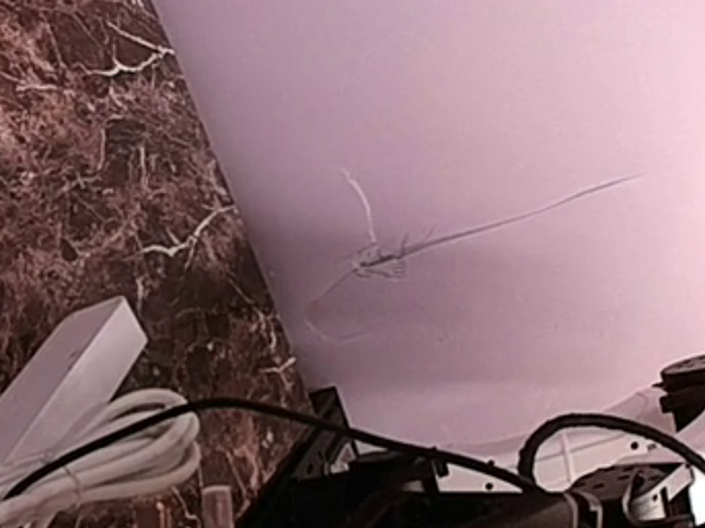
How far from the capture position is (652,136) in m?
0.69

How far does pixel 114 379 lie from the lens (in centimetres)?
35.9

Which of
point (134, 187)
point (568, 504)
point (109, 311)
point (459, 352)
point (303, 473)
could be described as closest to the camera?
point (568, 504)

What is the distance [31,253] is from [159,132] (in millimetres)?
235

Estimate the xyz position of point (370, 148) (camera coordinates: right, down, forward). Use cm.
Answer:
(2.1, -12.3, 75.2)

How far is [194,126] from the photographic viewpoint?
0.68 m

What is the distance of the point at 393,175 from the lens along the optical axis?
753mm

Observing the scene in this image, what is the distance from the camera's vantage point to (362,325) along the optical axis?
0.80 metres

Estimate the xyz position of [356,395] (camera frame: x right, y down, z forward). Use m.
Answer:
(0.006, 0.153, 0.817)

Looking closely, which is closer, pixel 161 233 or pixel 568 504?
pixel 568 504

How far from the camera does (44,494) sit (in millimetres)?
247

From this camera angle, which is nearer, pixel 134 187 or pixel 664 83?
pixel 134 187

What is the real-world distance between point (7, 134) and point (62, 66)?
10.8cm

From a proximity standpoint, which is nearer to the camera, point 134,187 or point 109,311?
point 109,311

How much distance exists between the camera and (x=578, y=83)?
2.272ft

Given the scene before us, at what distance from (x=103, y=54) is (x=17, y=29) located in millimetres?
113

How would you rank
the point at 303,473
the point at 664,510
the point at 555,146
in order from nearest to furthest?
the point at 664,510 < the point at 303,473 < the point at 555,146

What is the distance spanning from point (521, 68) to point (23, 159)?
0.50 meters

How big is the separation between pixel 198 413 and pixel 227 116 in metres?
0.39

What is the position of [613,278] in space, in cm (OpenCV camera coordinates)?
(28.1, 1.0, 72.8)

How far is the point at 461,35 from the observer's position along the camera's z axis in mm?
707

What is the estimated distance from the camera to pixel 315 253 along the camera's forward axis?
0.79m

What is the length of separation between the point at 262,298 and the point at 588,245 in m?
0.35
